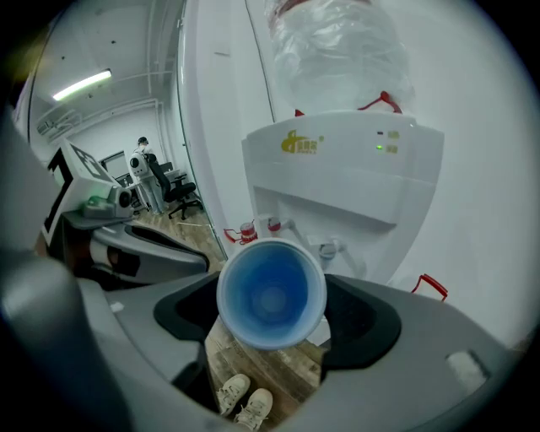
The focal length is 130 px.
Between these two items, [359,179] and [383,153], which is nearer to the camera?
[383,153]

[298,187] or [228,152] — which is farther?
[228,152]

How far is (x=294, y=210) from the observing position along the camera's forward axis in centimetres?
24.3

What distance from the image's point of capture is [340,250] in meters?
0.192

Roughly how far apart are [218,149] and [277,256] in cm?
66.7

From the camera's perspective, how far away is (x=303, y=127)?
0.128 m

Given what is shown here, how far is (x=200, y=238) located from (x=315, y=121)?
5.024 feet

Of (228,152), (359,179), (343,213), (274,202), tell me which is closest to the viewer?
(359,179)

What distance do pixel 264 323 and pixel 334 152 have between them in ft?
0.551

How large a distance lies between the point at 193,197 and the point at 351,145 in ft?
8.339

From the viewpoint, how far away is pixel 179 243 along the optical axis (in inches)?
4.43

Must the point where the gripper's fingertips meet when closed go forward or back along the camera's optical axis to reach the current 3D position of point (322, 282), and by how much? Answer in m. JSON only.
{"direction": "back", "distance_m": 0.036}

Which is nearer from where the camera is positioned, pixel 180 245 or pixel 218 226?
pixel 180 245

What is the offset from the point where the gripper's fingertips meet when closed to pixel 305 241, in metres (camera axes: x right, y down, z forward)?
(0.075, 0.006, 0.149)

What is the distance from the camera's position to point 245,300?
8.7 centimetres

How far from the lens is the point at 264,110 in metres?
0.447

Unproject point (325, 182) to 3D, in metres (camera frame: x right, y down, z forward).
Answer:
(0.061, -0.035, 0.137)

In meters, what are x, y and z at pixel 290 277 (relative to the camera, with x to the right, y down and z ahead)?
(0.015, 0.051, 0.094)

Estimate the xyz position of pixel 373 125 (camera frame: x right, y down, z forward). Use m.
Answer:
(0.087, -0.075, 0.078)

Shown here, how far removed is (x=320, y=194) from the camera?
149 millimetres

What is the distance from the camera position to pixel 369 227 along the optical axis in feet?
0.420

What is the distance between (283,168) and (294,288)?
149 millimetres

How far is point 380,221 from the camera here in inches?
4.38

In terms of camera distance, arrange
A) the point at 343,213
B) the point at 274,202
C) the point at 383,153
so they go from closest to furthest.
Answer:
the point at 383,153 < the point at 343,213 < the point at 274,202

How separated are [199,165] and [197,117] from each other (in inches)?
9.30

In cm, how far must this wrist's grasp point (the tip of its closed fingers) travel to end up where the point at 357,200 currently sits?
11.7

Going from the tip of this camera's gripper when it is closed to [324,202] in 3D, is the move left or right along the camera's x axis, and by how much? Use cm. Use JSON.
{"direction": "right", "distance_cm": 7.1}
